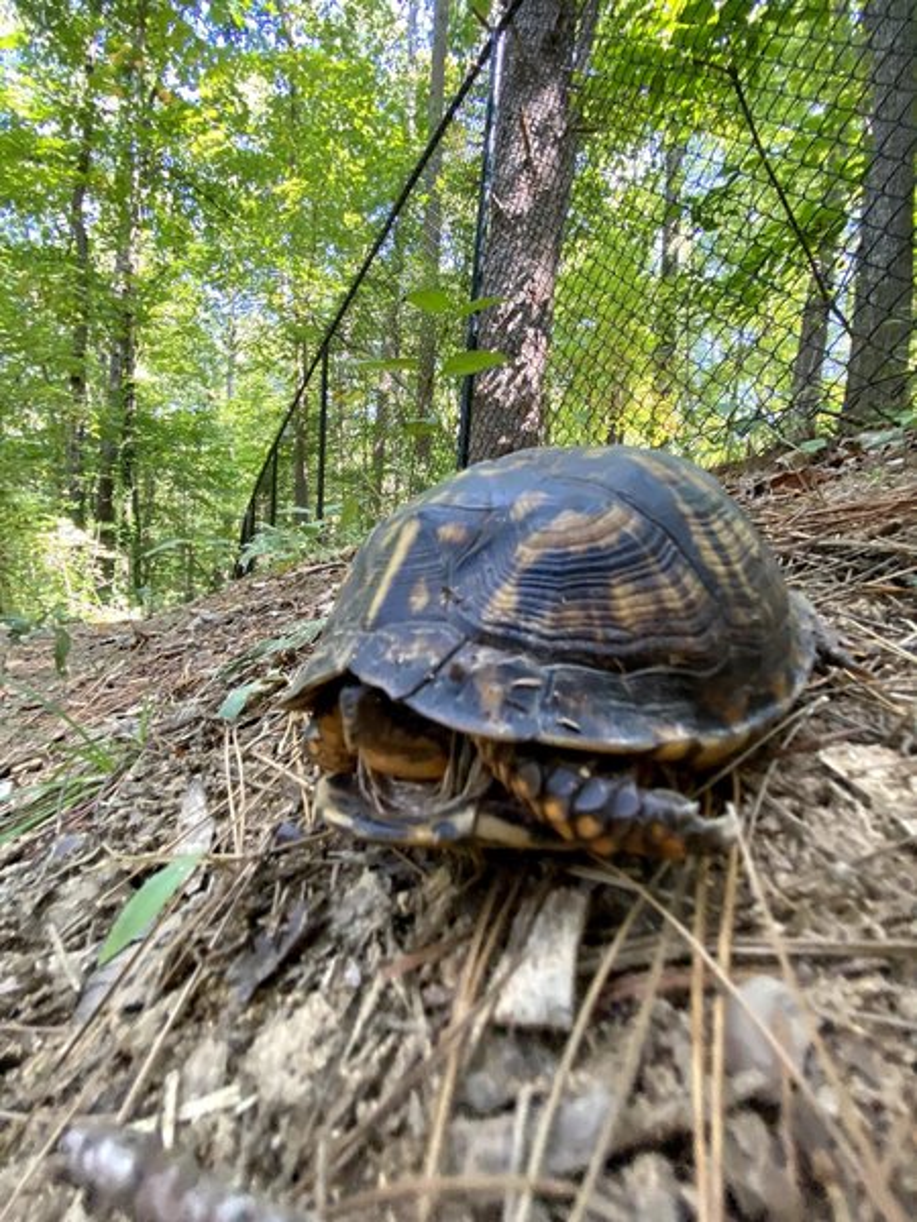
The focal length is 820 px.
### Looking at this photo, what's the depth of the turtle shell seen at (x=575, y=609)?
0.186 meters

### how far away is the turtle shell seen at (x=575, y=609) from the green leaf seen at (x=147, y=905)
0.119 meters

